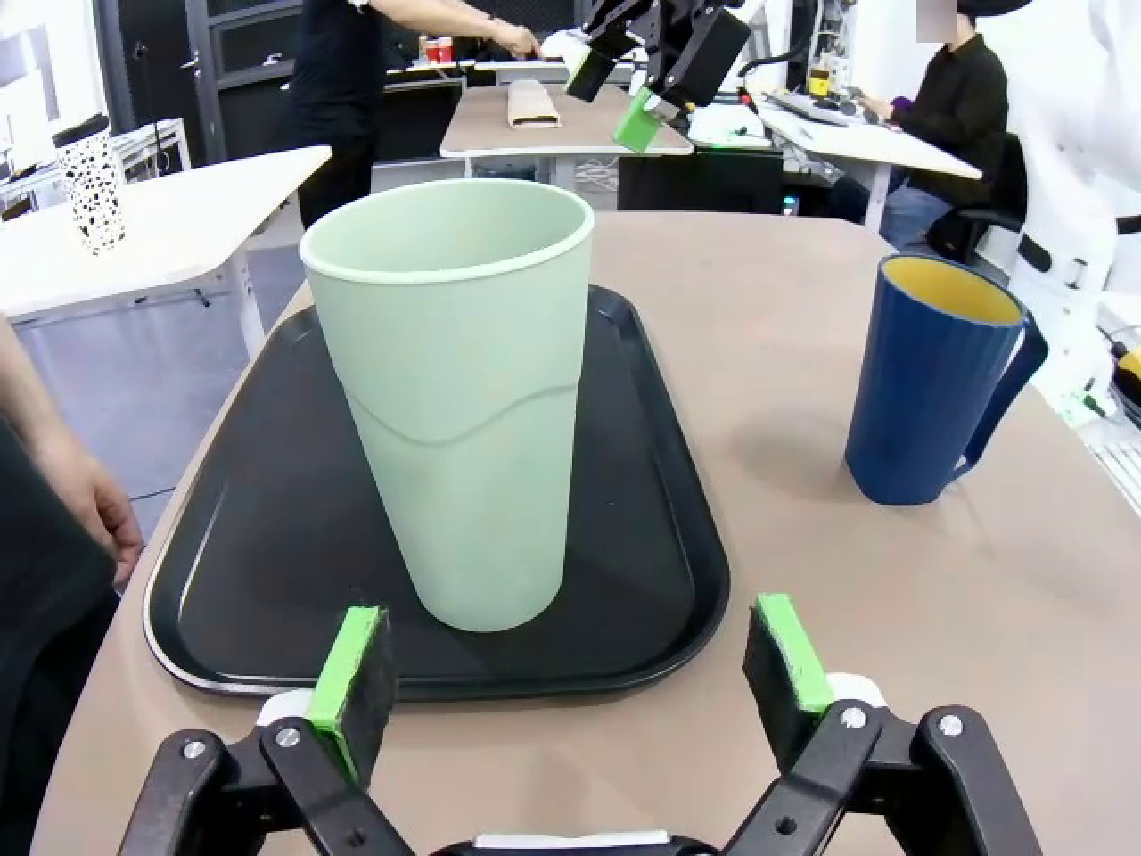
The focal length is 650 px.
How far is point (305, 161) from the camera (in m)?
0.97
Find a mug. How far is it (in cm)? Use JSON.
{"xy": [936, 382], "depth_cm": 26.1}
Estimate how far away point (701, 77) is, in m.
0.31
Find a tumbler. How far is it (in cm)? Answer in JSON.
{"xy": [459, 393], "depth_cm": 17.4}
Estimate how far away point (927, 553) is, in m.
0.29
